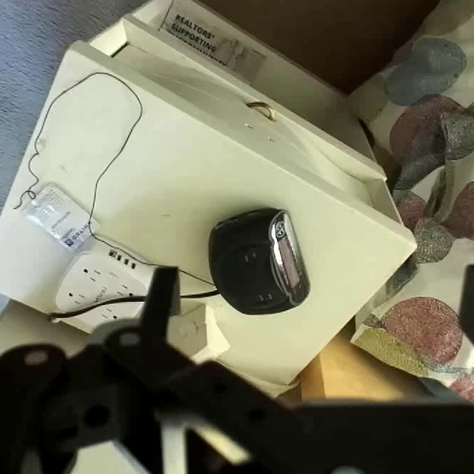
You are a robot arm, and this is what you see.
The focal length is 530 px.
true length of the small packet located at column 54, row 211	8.0 centimeters.
the black clock radio located at column 258, row 271 width, estimated	10.6 centimeters.
camera range to the black clock radio located at column 258, row 271	60.5 centimeters.
